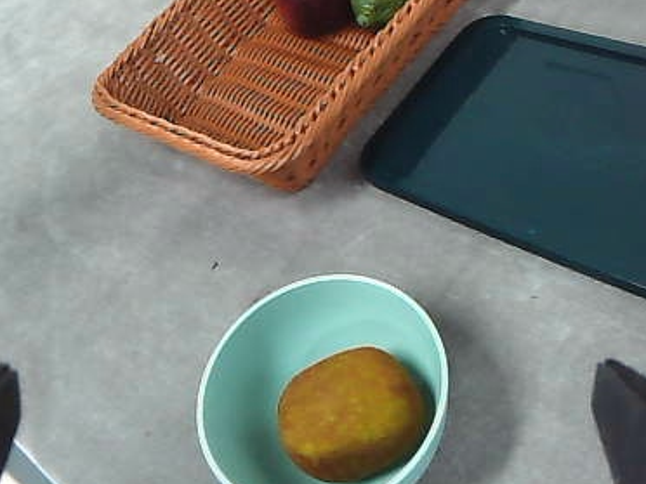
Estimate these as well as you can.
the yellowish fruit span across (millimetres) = 70
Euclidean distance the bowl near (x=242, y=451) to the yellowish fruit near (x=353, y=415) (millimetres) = 62
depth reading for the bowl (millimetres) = 381
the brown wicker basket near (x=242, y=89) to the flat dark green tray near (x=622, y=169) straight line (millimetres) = 276
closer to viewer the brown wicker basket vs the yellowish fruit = yellowish fruit
